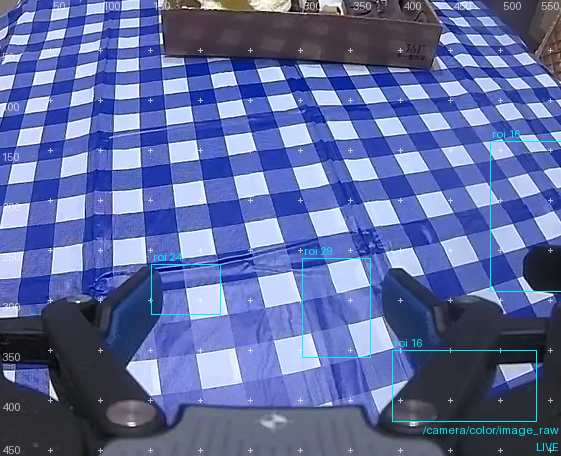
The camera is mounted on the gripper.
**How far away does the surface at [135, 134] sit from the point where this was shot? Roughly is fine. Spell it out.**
forty-seven centimetres

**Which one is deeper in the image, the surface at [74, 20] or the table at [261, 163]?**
the surface at [74, 20]

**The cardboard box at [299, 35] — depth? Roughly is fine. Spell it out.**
fifty-three centimetres

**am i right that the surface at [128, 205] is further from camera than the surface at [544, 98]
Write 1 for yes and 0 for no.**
0

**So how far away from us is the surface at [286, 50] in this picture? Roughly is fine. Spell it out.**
fifty-five centimetres

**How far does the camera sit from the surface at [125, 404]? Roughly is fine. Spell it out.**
six centimetres

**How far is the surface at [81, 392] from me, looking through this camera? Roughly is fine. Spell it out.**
seven centimetres

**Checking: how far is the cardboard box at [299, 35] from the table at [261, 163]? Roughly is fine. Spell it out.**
nineteen centimetres

